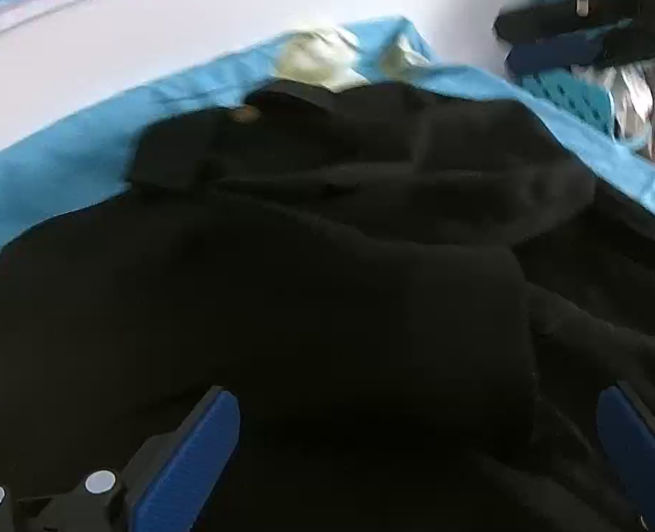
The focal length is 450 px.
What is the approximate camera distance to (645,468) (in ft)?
0.22

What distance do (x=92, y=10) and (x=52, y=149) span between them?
135mm

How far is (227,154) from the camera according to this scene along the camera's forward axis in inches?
11.68

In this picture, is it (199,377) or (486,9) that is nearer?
(199,377)

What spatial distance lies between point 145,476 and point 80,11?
0.42 meters

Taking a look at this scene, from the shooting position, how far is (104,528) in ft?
0.20

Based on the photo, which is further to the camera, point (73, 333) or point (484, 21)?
point (484, 21)

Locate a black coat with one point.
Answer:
(354, 273)

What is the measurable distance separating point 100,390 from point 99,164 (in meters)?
0.27

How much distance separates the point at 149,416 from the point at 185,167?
17.0 cm

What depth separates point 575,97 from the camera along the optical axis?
2.696 feet

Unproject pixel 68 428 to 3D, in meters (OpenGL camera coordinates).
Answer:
(-0.127, -0.075, -0.177)

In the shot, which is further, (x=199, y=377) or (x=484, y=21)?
(x=484, y=21)

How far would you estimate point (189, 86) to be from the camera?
436 millimetres

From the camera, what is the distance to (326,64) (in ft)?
1.76

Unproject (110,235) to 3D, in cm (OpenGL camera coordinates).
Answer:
(-14.4, 1.9, -26.8)

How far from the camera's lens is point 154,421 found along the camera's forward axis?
0.614 feet

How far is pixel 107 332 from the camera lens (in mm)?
213

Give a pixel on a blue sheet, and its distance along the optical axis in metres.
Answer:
(73, 157), 0.370 metres
